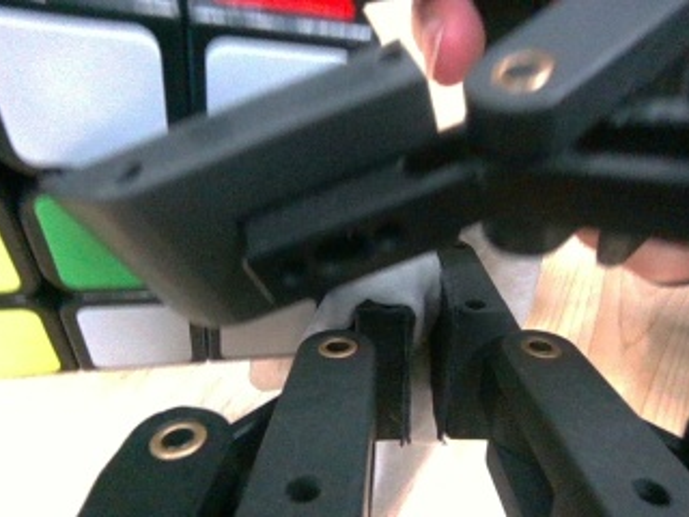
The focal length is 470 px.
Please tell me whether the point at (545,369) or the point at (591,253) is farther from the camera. the point at (591,253)
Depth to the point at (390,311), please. about 0.096 m
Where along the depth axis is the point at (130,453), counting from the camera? about 0.066 m
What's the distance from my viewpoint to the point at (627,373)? about 0.160 m
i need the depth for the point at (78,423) about 0.138 m
